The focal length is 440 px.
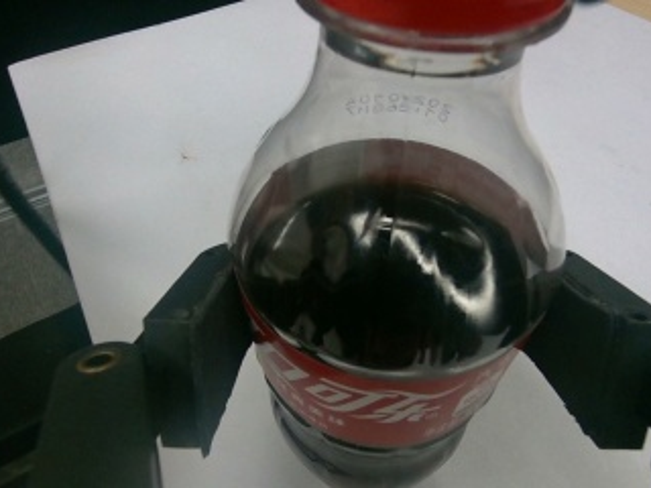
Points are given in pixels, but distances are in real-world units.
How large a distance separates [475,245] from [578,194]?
0.718 feet

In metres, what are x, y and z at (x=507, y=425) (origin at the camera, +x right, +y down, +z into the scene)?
(0.072, 0.072, 0.170)

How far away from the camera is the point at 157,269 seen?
22.9cm

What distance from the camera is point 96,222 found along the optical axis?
0.824ft

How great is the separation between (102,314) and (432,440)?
0.177 metres

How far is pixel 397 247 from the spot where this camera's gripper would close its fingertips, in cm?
4.6

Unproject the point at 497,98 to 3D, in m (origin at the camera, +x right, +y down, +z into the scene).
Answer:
(0.024, -0.020, 0.060)

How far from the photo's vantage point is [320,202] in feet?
0.227

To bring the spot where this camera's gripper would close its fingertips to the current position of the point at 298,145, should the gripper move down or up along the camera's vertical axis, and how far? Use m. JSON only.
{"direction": "up", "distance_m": 0.025}

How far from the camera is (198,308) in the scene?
0.074 m

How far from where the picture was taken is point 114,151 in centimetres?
29.0

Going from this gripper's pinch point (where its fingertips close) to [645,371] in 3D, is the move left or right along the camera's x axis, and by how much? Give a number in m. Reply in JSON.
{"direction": "right", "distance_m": 0.039}

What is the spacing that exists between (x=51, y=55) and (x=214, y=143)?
0.636ft

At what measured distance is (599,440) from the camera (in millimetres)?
76

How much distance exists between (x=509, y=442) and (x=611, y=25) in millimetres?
372

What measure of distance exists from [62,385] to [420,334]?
5.2 centimetres

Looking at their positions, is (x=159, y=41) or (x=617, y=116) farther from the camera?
(x=159, y=41)

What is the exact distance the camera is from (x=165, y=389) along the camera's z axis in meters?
0.072

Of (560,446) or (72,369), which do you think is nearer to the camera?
(72,369)

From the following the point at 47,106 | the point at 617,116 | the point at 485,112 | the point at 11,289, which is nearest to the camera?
the point at 485,112

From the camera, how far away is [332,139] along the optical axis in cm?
6.7

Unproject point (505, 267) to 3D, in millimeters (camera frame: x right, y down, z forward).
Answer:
(29, 4, 70)

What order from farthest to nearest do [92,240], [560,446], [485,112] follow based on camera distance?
1. [92,240]
2. [560,446]
3. [485,112]

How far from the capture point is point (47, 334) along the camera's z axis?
0.299 m

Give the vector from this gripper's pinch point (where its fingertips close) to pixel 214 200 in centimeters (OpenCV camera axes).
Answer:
(-7.7, -3.4, 14.7)

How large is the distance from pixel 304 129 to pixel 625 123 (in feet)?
0.984

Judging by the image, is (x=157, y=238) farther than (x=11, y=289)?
No
